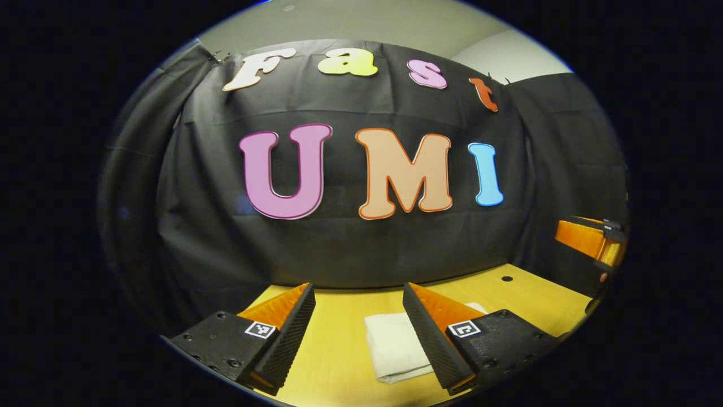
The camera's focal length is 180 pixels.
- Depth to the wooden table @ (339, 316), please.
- 479mm
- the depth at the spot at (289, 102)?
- 471mm
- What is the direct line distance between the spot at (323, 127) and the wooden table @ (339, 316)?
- 684mm
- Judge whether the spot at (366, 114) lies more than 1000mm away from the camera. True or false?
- False
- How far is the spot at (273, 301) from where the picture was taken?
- 111mm
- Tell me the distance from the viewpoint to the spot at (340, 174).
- 523mm
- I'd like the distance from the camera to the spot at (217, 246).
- 505mm
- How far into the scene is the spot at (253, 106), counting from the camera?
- 445mm
